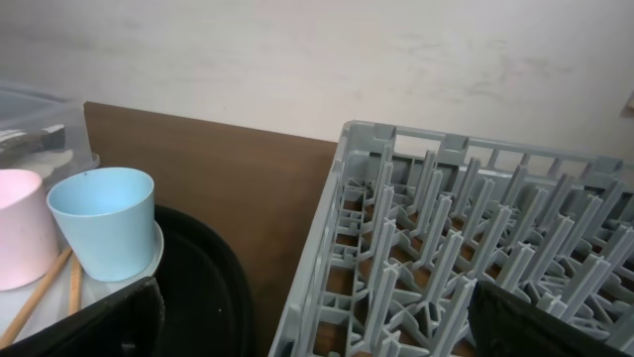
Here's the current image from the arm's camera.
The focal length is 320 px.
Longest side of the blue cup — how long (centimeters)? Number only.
9.9

